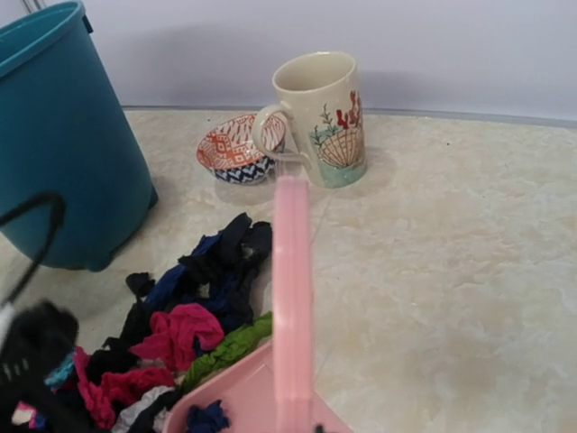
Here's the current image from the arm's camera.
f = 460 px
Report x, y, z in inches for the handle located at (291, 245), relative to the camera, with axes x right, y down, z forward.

(0.1, 0.3, 5.4)

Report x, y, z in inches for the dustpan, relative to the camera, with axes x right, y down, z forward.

(-0.6, 6.0, 14.8)

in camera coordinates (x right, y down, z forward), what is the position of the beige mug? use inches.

(2.0, -3.2, 19.5)

